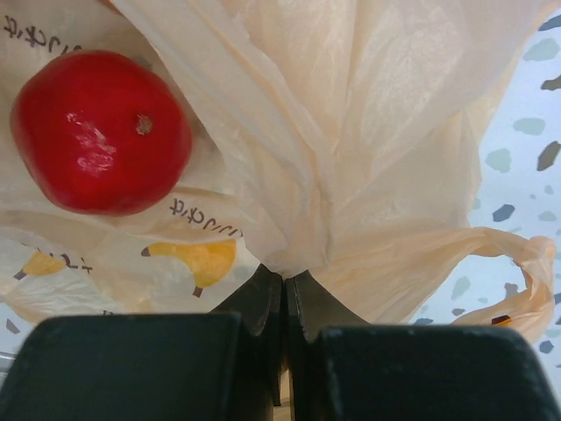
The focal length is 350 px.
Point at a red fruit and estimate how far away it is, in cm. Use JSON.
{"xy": [102, 133], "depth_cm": 13.8}
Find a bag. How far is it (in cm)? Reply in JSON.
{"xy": [344, 111], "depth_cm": 15.5}
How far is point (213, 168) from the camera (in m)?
0.201
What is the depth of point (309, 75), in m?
0.150
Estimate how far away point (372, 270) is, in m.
0.188
